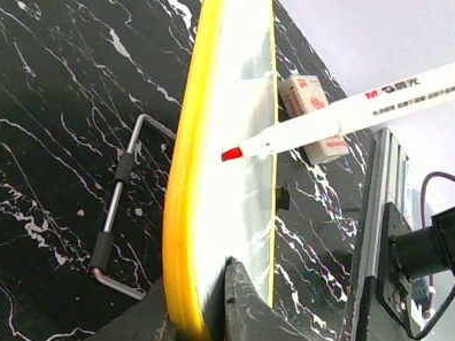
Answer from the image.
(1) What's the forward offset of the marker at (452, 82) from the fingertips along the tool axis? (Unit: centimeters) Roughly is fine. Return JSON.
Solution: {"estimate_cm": 3}
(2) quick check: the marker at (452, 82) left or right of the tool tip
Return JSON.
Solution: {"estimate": "right"}
